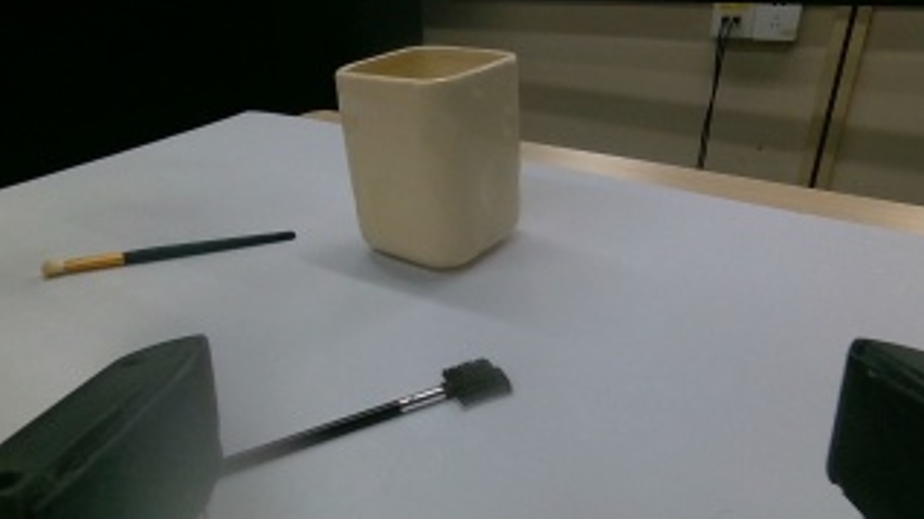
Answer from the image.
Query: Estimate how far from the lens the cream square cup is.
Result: 31 cm
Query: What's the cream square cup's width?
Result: 10 cm
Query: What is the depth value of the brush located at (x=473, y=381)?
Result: 28 cm
